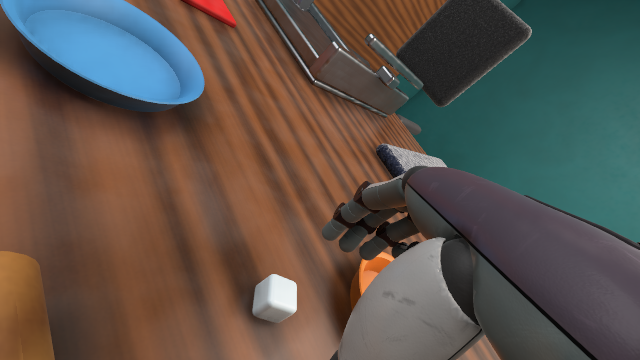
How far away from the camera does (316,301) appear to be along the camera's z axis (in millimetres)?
247

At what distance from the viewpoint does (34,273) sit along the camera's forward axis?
104 mm

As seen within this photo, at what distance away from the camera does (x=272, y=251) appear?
0.247 meters

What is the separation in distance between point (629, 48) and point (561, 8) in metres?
0.689

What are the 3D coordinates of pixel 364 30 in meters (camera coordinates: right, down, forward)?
(0.327, -1.100, 2.128)

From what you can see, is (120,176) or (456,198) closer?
(456,198)

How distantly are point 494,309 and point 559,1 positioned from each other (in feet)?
13.169

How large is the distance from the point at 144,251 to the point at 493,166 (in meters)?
3.577

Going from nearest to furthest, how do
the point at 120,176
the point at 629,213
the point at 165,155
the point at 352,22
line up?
1. the point at 120,176
2. the point at 165,155
3. the point at 352,22
4. the point at 629,213

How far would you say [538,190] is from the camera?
2.916 meters

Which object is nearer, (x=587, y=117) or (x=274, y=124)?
(x=274, y=124)

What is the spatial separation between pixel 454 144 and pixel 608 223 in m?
1.520

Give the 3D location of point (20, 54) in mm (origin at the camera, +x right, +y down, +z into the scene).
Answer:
(-205, -86, 198)

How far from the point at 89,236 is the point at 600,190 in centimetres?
367.8

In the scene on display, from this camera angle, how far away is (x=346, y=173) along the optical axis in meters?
0.455

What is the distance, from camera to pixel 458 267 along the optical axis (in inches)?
2.91

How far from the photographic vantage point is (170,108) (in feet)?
0.857

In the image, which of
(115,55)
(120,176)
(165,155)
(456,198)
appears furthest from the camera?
(115,55)

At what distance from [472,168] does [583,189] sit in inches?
37.67

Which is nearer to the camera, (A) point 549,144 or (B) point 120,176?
(B) point 120,176

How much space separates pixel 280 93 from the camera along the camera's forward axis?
0.468 m

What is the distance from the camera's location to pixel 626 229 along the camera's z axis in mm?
2557

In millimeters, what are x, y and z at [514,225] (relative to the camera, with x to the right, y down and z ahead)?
(46, 11, 69)
